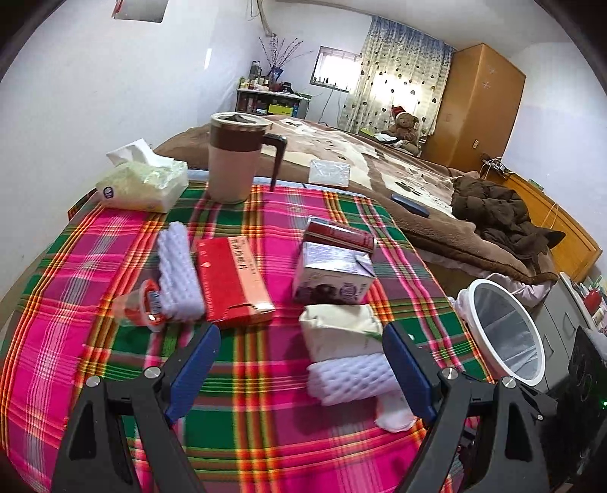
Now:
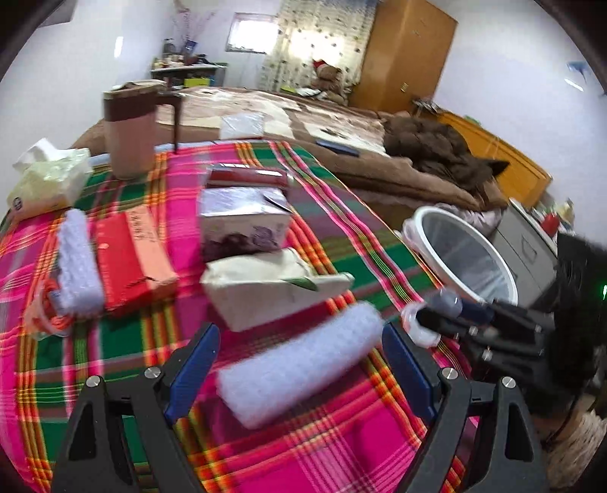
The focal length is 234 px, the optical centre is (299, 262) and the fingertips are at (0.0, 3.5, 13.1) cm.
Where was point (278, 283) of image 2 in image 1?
[358, 332]
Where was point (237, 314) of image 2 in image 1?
[321, 350]
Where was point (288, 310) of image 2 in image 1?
[360, 354]
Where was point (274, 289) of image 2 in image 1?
[353, 336]
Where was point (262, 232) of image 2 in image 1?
[349, 288]
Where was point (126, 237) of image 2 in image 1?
[229, 263]
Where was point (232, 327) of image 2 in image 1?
[314, 358]
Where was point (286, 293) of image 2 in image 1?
[361, 341]
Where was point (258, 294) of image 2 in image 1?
[341, 338]
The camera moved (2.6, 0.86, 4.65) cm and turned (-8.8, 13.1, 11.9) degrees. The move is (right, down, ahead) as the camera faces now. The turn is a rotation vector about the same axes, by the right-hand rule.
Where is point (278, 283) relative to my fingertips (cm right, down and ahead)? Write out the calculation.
In image 1: (358, 332)
Lens distortion: too large to triangulate
Depth by eye: about 13.3 cm
Right of the camera = (x - centre x) * depth / focal length = (278 - 299) * 13.3 / 234 = -1.2 cm
Down from the camera = (y - centre y) * depth / focal length = (283 - 262) * 13.3 / 234 = 1.2 cm
Offset = (right, down, depth) - fingertips = (-1.2, 1.2, 13.3) - (0.0, 3.5, 13.1) = (-1.2, -2.3, 0.2) cm
Is that point where the fingertips would close? no
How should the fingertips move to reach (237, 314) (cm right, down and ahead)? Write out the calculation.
In image 1: (321, 350)
Lens distortion: too large to triangulate
Depth by eye: about 13.4 cm
Right of the camera: about -3.7 cm
Down from the camera: about 3.1 cm
Offset = (right, down, depth) - fingertips = (-3.7, 3.1, 13.4) - (0.0, 3.5, 13.1) = (-3.7, -0.4, 0.3) cm
Is that point where the fingertips would close? maybe
